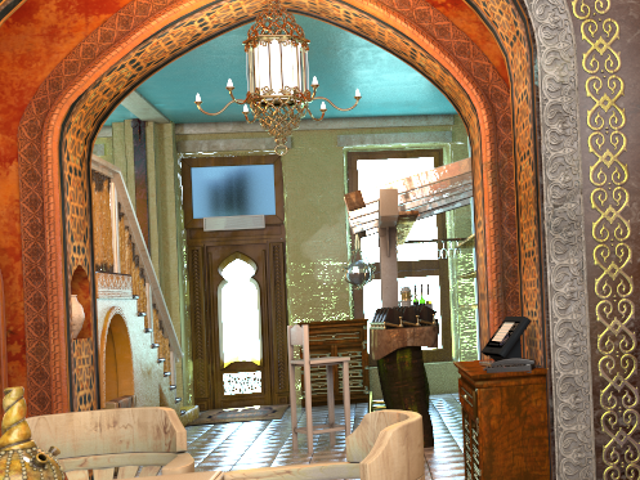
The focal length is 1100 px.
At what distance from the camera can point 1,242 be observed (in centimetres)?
991

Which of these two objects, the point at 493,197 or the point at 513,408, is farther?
the point at 493,197

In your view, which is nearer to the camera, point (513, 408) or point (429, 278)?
point (513, 408)

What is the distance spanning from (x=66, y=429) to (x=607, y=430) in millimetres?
3404

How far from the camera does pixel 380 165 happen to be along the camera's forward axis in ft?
58.2

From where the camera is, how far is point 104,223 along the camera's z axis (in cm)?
1195

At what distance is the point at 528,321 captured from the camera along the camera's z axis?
22.8ft

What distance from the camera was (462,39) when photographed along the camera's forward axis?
981cm

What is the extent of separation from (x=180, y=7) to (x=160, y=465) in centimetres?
632

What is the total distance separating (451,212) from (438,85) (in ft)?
22.7

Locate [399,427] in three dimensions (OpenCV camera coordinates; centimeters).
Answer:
(22, 51, 298)

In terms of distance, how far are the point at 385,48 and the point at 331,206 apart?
686cm

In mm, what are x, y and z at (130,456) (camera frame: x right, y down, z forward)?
(-666, 807, 4296)

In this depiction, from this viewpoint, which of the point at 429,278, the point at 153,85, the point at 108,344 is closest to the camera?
the point at 108,344

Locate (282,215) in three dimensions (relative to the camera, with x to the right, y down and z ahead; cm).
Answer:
(-53, -37, 1774)

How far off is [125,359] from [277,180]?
6.08 m

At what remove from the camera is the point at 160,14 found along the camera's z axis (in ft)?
32.4

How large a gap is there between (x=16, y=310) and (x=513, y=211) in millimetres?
4237

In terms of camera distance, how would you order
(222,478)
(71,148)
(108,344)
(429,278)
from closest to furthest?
(222,478)
(71,148)
(108,344)
(429,278)

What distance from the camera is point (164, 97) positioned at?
1557cm

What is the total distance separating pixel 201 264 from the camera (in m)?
17.8

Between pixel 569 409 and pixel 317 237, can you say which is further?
pixel 317 237

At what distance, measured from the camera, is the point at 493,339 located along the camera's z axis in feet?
23.8
